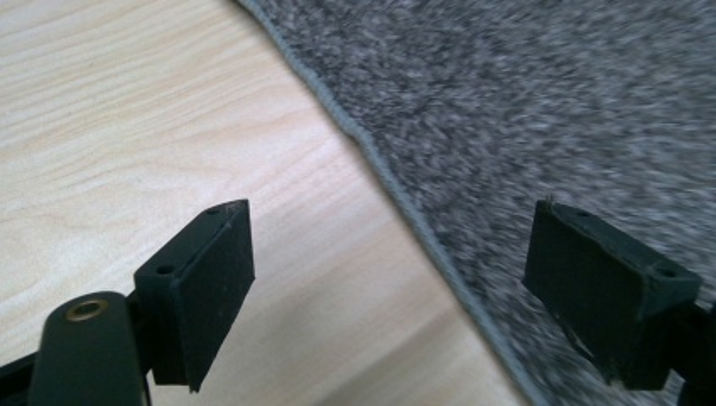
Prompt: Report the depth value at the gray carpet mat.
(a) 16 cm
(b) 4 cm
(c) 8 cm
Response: a

